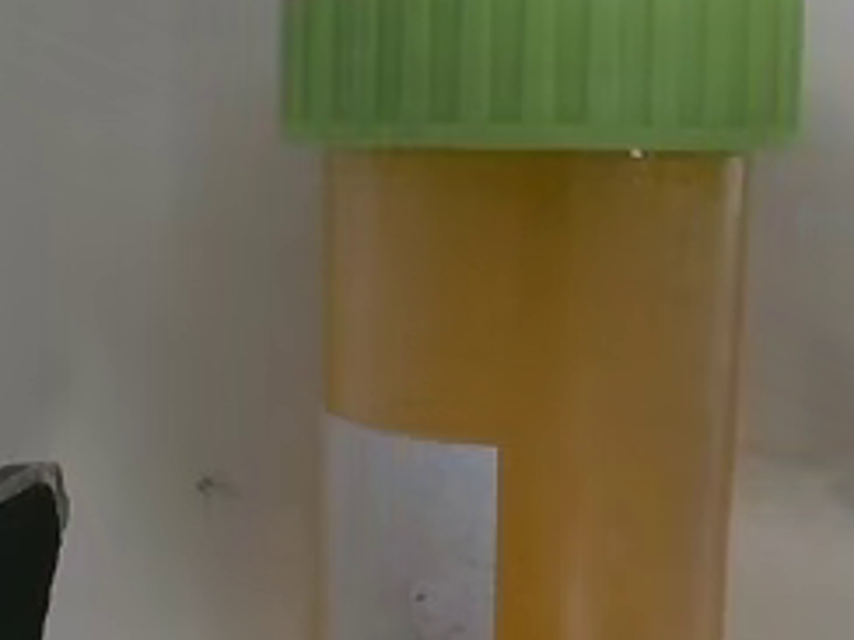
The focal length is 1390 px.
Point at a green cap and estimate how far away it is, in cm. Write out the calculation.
Pixel: (449, 40)
Opposite edges: (284, 41), (799, 46)
Span in pixels = √((799 − 284)² + (46 − 41)²) = 515 px
Real span ≈ 3.4 cm
Depth = focal length × real span / span in pixels = 1390 × 3.4 / 515 = 9.2 cm
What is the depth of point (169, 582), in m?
0.113
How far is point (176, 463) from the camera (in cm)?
11.2
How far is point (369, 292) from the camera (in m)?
0.092
